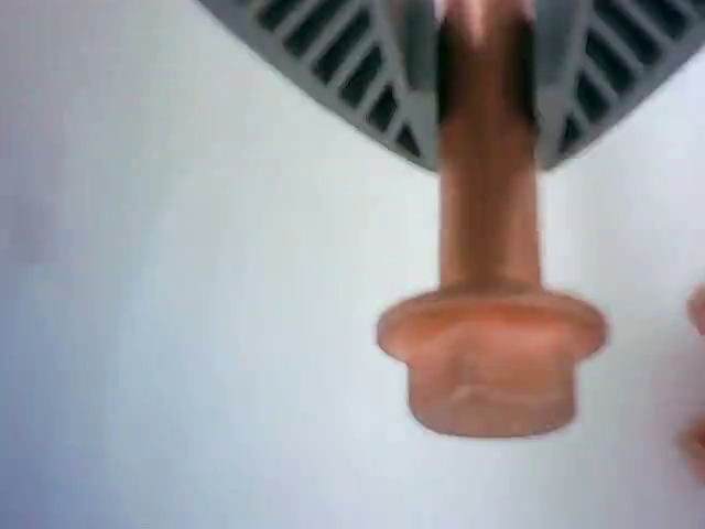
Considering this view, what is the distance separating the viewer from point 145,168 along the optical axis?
137mm

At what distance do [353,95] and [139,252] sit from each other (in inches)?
3.87

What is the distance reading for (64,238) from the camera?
0.473 ft

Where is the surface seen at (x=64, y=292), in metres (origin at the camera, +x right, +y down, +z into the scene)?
(-0.083, 0.010, 0.150)

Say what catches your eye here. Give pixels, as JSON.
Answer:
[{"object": "white sheet", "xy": [166, 332]}, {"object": "copper bolt", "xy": [490, 332]}]

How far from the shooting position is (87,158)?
0.135 meters

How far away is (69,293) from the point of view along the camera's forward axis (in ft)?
0.494

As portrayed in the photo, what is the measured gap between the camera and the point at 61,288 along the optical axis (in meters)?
0.150

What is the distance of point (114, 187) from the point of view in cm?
13.9

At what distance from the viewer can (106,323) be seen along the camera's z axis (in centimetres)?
15.5

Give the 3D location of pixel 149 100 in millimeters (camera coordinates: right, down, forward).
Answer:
(-49, -41, 130)

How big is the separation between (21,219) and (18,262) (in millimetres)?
14

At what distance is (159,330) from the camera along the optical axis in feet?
0.512

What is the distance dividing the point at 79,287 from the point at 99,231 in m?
0.020
